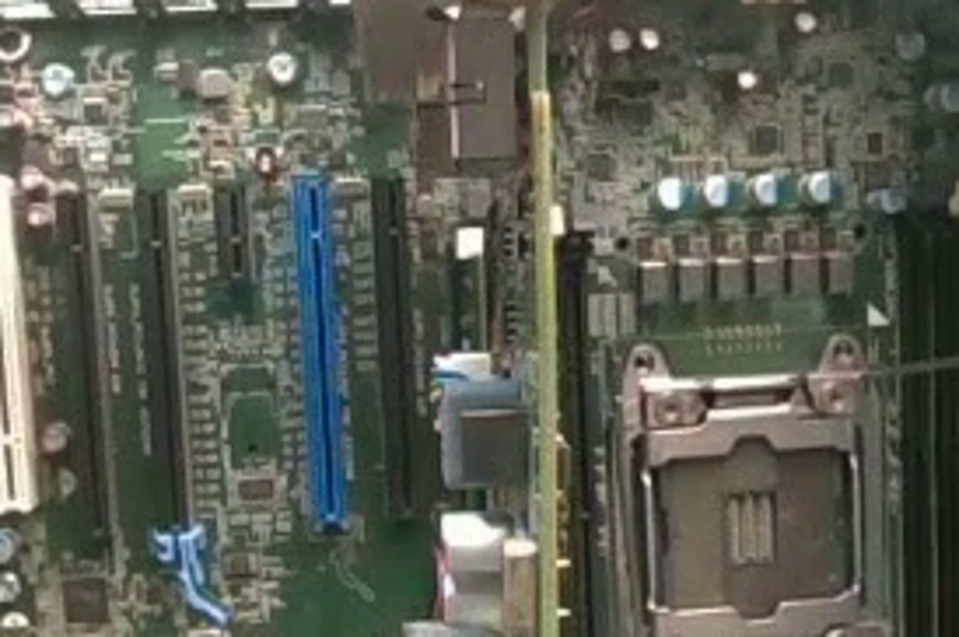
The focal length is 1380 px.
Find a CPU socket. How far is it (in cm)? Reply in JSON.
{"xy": [747, 484], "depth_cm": 37.9}
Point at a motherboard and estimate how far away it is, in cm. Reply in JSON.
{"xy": [211, 379], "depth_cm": 36.8}
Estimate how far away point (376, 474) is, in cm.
37.3
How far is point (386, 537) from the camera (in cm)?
37.5
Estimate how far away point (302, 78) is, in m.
0.36
